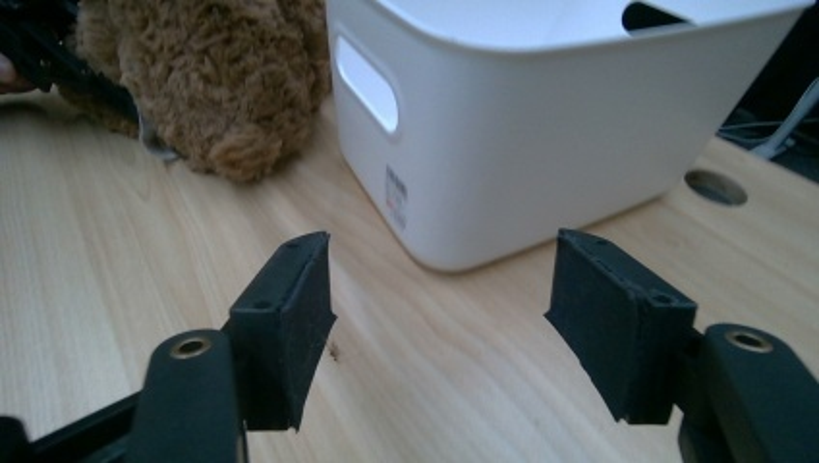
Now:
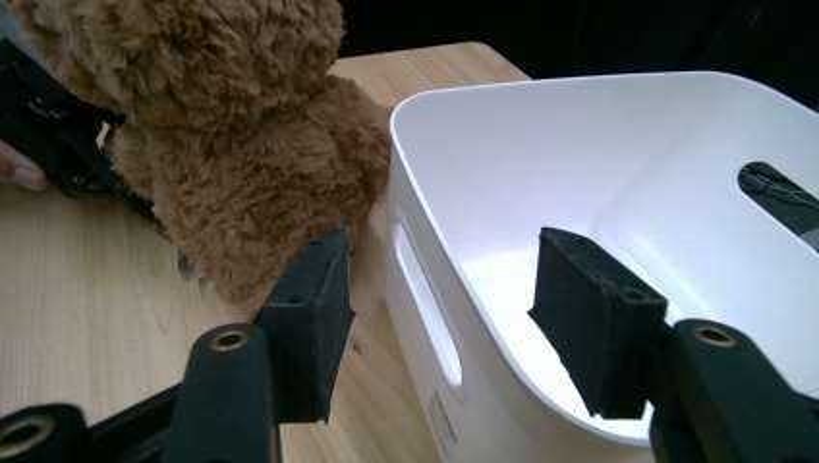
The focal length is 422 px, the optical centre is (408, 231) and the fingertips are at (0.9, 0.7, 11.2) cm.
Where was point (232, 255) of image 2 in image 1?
[198, 102]
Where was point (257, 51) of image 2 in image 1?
out of view
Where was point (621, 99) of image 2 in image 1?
out of view
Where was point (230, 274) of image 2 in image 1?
[198, 126]
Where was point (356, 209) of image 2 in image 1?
[303, 72]
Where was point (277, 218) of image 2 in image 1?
[233, 63]
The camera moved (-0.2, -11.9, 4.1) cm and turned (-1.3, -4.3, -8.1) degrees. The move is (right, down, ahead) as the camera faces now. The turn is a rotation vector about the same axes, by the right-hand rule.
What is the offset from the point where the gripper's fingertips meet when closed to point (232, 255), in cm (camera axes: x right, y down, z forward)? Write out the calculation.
In image 1: (198, 102)
Lens distortion: small
With the camera's turn undone = (198, 102) rotated by (1.3, 4.3, 8.1) degrees = (255, 70)
Parallax in y = 70 - 255 = -185 px
Pixels from centre = 70 - 231 = -161 px
Depth = (focal length * move down - pixels from centre * move ahead) / parallax = (422 * (-11.9) - (-161) * 4.1) / (-185) = (-5021.8 - (-660.1)) / (-185) = -4361.7 / (-185) = 23.6 cm
Right of the camera = (x - centre x) * depth / focal length = (232 - 408) * 23.6 / 422 = -9.8 cm
Down from the camera = (y - centre y) * depth / focal length = (255 - 231) * 23.6 / 422 = 1.3 cm
Offset = (right, down, depth) - fingertips = (-9.8, 1.3, 23.6) - (0.9, 0.7, 11.2) = (-10.7, 0.6, 12.4) cm
Between the fingers? no
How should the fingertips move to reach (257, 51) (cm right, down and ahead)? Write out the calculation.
In image 1: out of view, so can't triangulate
Depth by eye ≈ 18.7 cm
Right of the camera = (x - centre x) * depth / focal length = (257 - 408) * 18.7 / 422 = -6.7 cm
Down from the camera = (y - centre y) * depth / focal length = (51 - 231) * 18.7 / 422 = -8.0 cm
Offset = (right, down, depth) - fingertips = (-6.7, -8.0, 18.7) - (0.9, 0.7, 11.2) = (-7.6, -8.7, 7.5) cm
Between the fingers? no
